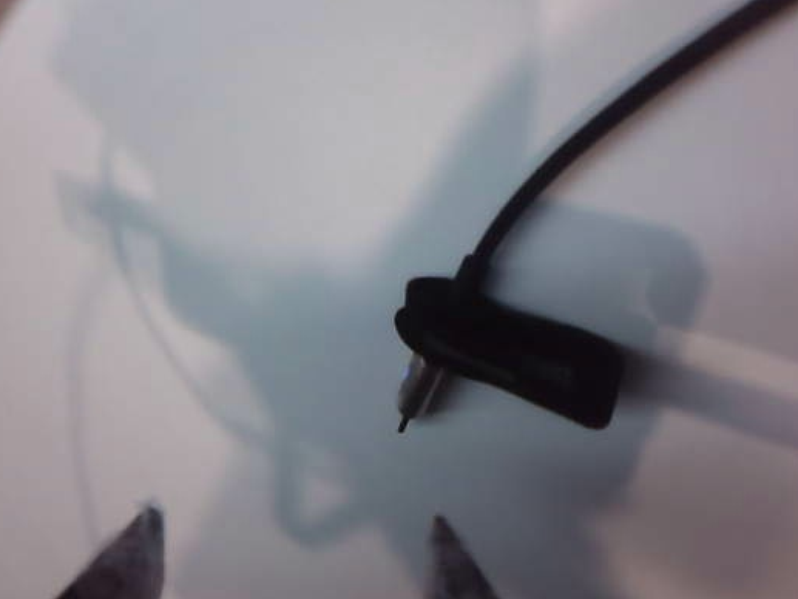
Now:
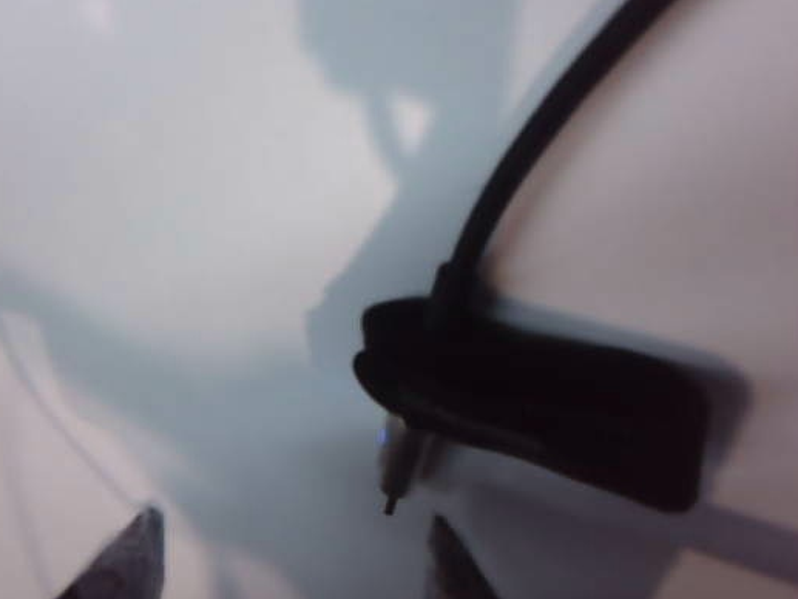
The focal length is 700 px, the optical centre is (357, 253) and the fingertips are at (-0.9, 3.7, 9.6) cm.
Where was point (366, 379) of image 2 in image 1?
[402, 328]
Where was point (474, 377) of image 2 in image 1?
[482, 332]
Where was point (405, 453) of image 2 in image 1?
[421, 383]
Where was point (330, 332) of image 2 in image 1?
[381, 291]
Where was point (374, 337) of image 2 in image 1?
[411, 299]
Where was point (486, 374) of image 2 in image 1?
[490, 332]
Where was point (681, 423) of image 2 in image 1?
[609, 372]
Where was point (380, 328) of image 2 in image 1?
[416, 293]
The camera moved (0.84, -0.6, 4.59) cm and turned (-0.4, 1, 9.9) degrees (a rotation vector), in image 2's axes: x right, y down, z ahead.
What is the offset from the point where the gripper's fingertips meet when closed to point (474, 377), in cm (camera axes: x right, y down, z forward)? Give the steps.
In image 1: (482, 332)
Lens distortion: small
Corrected for the turn = (482, 332) rotated by (0.4, -1, -9.9) degrees = (481, 305)
Parallax in y = 305 − 377 = -72 px
Pixels from centre = 305 − 253 = 52 px
Depth = (focal length × move down − pixels from centre × move ahead) ÷ parallax = (700 × (-0.6) − 52 × 4.59) ÷ (-72) = (-420 − 238.68) ÷ (-72) = -658.68 ÷ (-72) = 9.1 cm
Right of the camera = (x − centre x) × depth ÷ focal length = (474 − 357) × 9.1 ÷ 700 = 1.5 cm
Down from the camera = (y − centre y) × depth ÷ focal length = (377 − 253) × 9.1 ÷ 700 = 1.6 cm
From the fingertips = (right, down, depth) − fingertips = (1.5, 1.6, 9.1) − (-0.9, 3.7, 9.6) = (2.4, -2.1, -0.5) cm
Is that point where the fingertips would close? no
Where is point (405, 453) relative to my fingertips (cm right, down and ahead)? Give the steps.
In image 1: (421, 383)
Lens distortion: small
Corrected for the turn = (421, 383) rotated by (0.4, -1, -9.9) degrees = (430, 366)
Parallax in y = 366 − 453 = -87 px
Pixels from centre = 366 − 253 = 113 px
Depth = (focal length × move down − pixels from centre × move ahead) ÷ parallax = (700 × (-0.6) − 113 × 4.59) ÷ (-87) = (-420 − 518.67) ÷ (-87) = -938.67 ÷ (-87) = 10.8 cm
Right of the camera = (x − centre x) × depth ÷ focal length = (405 − 357) × 10.8 ÷ 700 = 0.7 cm
Down from the camera = (y − centre y) × depth ÷ focal length = (453 − 253) × 10.8 ÷ 700 = 3.1 cm
From the fingertips = (right, down, depth) − fingertips = (0.7, 3.1, 10.8) − (-0.9, 3.7, 9.6) = (1.6, -0.6, 1.2) cm
Is that point where the fingertips would close? maybe
